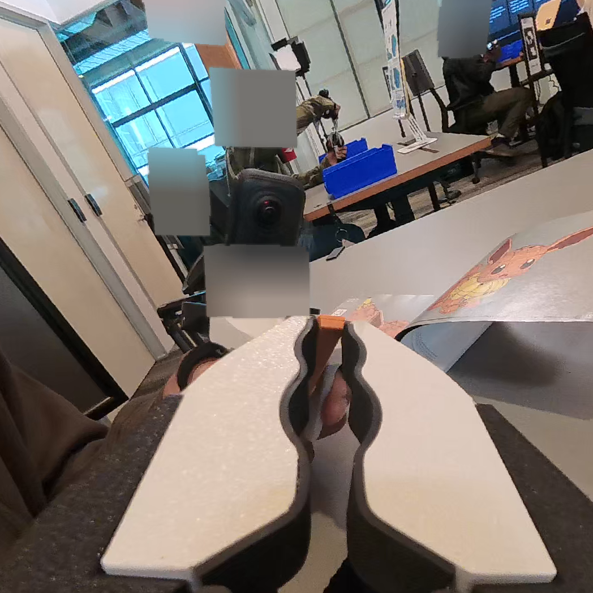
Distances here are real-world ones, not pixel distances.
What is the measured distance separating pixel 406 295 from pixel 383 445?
406 millimetres

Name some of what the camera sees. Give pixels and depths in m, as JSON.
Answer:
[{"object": "open booklet", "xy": [553, 276], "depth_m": 0.244}]

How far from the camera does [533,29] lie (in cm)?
245.8

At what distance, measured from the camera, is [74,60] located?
4644mm

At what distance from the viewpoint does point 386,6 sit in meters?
2.15

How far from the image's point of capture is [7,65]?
3.28m

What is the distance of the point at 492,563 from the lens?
5.9cm

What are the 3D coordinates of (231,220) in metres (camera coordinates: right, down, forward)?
(-0.038, -0.043, 0.295)

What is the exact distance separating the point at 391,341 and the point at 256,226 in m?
0.19

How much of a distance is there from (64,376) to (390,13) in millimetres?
2088

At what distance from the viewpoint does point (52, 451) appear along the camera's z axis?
1.255ft

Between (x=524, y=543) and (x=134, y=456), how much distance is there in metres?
0.07

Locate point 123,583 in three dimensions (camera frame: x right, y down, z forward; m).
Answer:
(-0.023, 0.040, 0.059)

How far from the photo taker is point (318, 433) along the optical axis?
0.21 meters

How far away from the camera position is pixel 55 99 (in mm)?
3709
